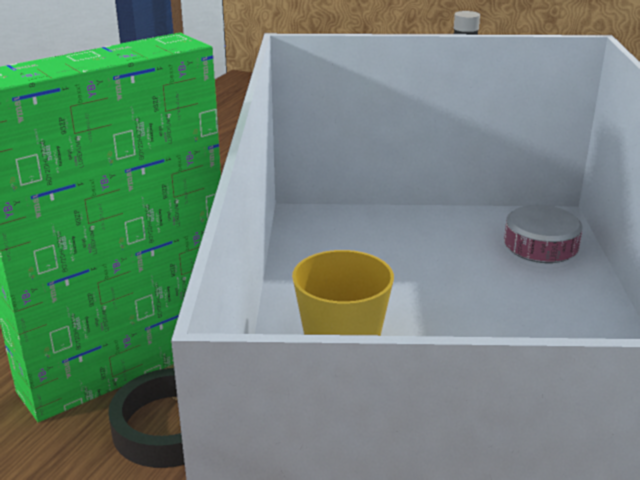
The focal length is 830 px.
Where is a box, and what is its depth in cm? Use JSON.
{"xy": [101, 212], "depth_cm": 66.5}
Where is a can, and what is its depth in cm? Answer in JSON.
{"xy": [543, 233], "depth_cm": 92.0}
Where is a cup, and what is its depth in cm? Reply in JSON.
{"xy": [342, 284], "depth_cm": 79.1}
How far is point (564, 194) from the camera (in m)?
1.047
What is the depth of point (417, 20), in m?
1.364
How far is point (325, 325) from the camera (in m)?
0.723
